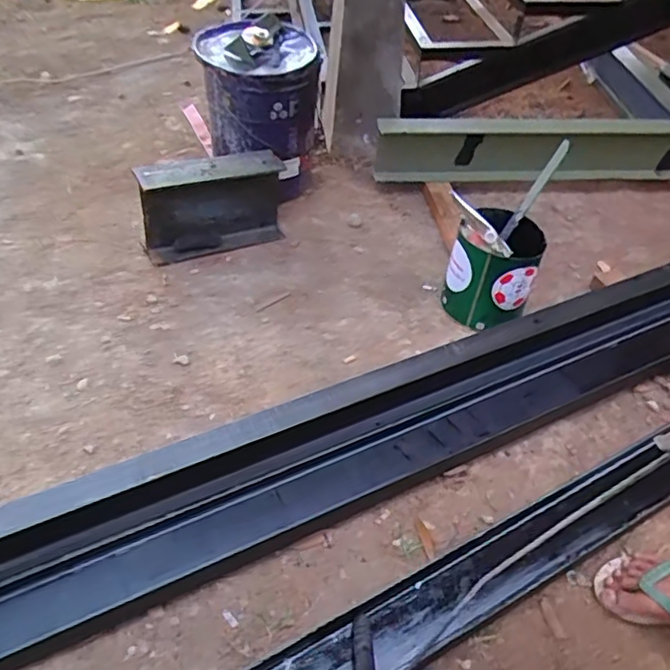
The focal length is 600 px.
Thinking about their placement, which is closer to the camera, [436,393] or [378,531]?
[378,531]

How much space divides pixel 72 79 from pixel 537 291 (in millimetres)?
1865

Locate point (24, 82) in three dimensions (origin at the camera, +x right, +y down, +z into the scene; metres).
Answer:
(-1.099, -0.895, 2.094)

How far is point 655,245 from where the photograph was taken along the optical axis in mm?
1612

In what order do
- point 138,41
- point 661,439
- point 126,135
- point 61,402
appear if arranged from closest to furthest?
point 661,439
point 61,402
point 126,135
point 138,41

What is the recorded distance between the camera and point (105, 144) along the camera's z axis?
5.940 feet

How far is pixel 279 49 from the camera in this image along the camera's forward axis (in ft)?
4.833

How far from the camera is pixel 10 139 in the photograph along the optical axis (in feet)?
5.848

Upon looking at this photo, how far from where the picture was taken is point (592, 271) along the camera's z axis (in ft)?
4.853

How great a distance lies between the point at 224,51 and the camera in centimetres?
140.3

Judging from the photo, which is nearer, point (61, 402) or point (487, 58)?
point (61, 402)

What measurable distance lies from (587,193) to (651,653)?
129.1 cm

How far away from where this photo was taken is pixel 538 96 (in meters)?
2.272

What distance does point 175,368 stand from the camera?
1.175m

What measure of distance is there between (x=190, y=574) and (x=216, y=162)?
0.925 metres

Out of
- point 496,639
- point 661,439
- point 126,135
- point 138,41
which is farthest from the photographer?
point 138,41

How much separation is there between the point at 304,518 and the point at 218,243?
0.792 metres

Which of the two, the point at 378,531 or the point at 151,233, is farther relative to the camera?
the point at 151,233

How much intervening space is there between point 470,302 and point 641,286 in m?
0.353

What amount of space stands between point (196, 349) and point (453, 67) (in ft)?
4.362

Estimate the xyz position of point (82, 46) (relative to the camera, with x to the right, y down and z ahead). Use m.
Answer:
(-1.063, -1.218, 2.494)

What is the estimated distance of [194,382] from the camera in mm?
1154

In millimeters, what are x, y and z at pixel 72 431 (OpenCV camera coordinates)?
(-468, 171, 1064)
